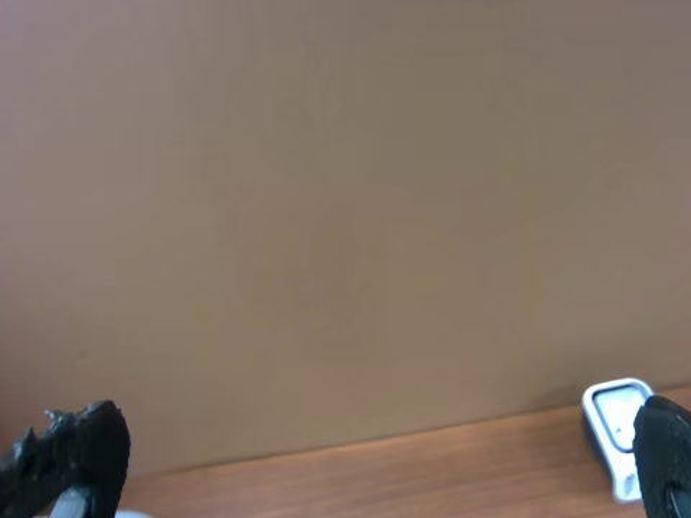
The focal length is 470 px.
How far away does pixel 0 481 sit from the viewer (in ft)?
0.228

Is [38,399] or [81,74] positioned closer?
[81,74]

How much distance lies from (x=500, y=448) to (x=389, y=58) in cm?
54.1

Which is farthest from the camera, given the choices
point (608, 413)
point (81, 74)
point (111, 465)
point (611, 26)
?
point (608, 413)

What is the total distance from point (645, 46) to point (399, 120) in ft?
0.829

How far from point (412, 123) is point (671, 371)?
0.542 m

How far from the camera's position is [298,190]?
517 mm

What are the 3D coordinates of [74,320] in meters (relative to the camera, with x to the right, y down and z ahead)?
(-0.335, 0.076, 0.614)

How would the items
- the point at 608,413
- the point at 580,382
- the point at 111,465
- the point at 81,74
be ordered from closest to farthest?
the point at 111,465 → the point at 81,74 → the point at 608,413 → the point at 580,382

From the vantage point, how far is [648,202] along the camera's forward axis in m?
0.510

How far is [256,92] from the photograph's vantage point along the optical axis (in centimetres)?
46.8

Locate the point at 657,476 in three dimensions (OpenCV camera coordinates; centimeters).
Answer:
(5.6, 3.9, 7.7)

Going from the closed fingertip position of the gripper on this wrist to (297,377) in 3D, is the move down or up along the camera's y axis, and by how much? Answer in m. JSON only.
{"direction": "down", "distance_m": 0.131}

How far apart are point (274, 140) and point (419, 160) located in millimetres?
153

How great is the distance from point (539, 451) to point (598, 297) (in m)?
0.235

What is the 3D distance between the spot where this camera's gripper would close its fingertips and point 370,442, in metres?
0.677

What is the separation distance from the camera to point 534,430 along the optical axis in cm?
66.1

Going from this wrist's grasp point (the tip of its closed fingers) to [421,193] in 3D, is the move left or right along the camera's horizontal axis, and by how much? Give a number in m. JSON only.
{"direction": "right", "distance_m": 0.076}

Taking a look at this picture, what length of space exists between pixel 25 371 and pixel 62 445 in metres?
0.702

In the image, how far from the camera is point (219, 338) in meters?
0.625

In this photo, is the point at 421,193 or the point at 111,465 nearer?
the point at 111,465

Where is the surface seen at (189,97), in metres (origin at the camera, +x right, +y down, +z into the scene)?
(-0.151, -0.158, 0.472)

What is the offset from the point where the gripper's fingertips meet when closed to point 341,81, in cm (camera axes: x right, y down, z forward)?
(-1.1, -20.8, 36.4)

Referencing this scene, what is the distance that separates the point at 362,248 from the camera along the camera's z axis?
551 millimetres

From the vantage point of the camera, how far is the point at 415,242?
21.48 inches

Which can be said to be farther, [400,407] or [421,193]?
[400,407]

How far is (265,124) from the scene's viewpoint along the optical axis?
1.584 ft
